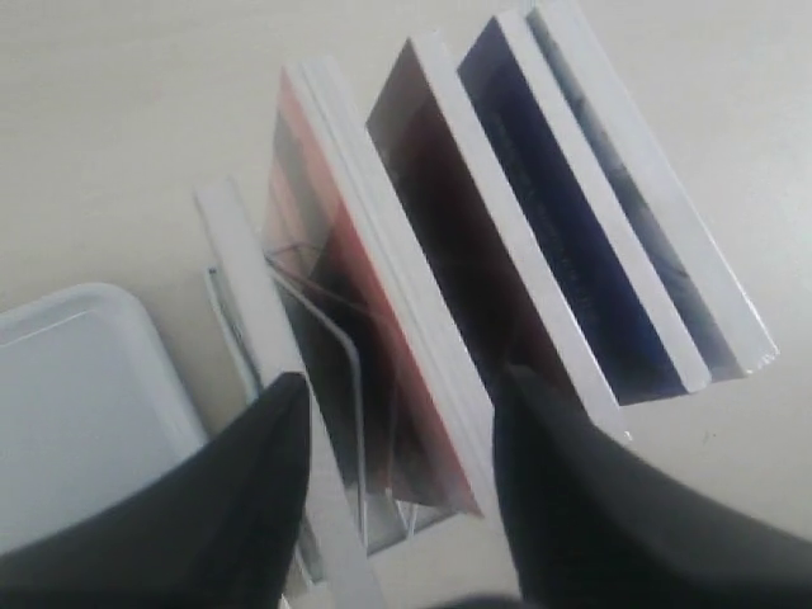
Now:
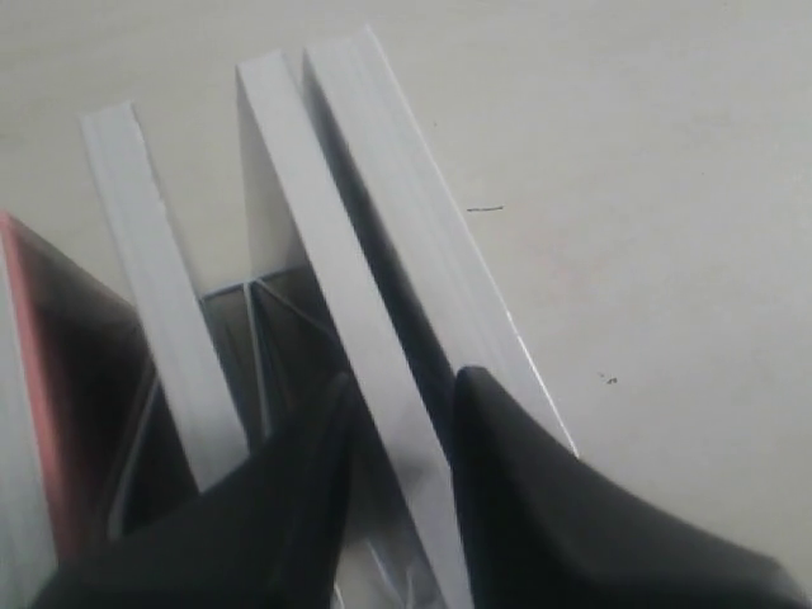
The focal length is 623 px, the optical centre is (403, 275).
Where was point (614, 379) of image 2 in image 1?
hidden
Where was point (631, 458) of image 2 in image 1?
hidden
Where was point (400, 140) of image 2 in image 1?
[600, 66]
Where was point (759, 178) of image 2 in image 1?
[743, 162]
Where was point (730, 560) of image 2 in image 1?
on the gripper
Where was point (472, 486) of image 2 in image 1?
on the gripper
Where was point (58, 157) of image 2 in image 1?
[188, 112]
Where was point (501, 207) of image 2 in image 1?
hidden
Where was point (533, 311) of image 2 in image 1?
hidden
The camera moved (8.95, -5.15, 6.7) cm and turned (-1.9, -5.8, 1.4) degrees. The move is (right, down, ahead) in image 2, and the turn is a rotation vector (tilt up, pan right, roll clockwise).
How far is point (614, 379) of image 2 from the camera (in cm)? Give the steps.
Match in image 1: hidden, so can't triangulate
Depth by eye: about 35.3 cm
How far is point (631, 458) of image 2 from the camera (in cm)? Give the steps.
Match in image 1: hidden, so can't triangulate
Depth by eye: about 34.3 cm
